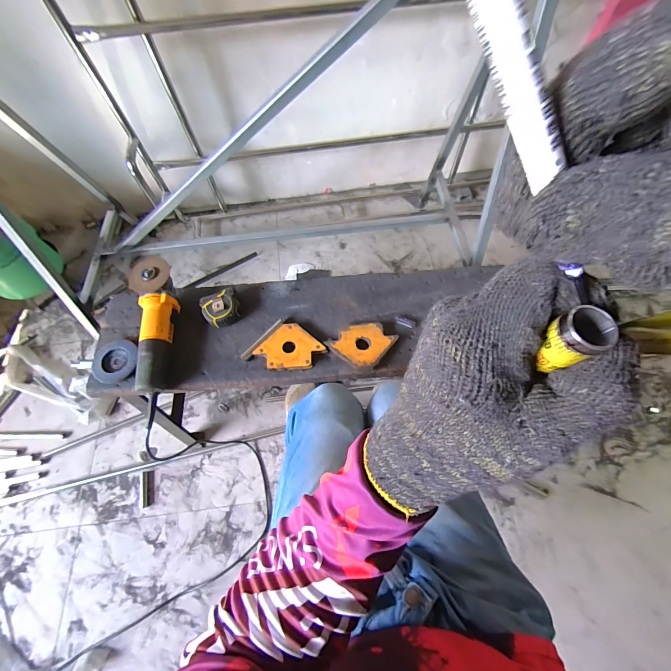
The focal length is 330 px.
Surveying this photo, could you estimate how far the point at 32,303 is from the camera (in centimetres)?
116.3

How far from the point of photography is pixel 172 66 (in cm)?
95.0

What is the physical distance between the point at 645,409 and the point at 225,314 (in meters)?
1.223

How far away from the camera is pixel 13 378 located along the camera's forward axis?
1.032m

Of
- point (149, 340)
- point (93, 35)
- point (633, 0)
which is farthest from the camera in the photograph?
point (633, 0)

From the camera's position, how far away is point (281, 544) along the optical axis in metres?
0.238

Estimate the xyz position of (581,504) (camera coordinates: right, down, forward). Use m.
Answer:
(0.670, 0.459, 0.893)

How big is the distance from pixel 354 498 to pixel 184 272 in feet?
4.193

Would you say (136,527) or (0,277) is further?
(0,277)

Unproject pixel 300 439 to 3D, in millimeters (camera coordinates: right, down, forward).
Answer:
(-53, 161, 508)

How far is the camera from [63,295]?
880 millimetres

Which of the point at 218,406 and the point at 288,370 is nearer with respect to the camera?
the point at 288,370

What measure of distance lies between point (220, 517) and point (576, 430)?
988 millimetres

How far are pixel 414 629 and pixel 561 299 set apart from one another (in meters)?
0.378

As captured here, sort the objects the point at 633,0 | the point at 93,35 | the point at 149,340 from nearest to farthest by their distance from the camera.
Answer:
the point at 149,340 < the point at 93,35 < the point at 633,0

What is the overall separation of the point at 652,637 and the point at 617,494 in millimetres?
301

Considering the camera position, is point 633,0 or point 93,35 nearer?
point 93,35

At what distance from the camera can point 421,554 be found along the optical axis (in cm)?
40.6

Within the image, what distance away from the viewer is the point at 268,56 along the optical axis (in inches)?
39.39

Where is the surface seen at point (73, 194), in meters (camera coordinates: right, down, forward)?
(-1.001, -0.541, 1.256)

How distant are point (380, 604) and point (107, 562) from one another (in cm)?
85.4

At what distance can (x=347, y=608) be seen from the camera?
21.5 centimetres

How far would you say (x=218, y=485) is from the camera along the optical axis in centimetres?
94.1
